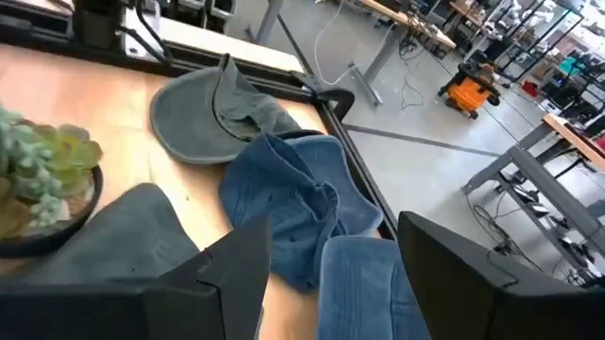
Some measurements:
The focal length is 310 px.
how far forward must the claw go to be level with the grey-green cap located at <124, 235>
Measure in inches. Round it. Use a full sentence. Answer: For the fingertips to be even with the grey-green cap located at <124, 235>, the arm must advance 4 in.
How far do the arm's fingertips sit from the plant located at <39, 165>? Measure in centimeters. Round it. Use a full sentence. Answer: The plant located at <39, 165> is located 22 cm from the end effector's fingertips.
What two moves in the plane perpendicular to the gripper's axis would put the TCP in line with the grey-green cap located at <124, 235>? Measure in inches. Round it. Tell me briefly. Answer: Go 6 in left and 3 in down.
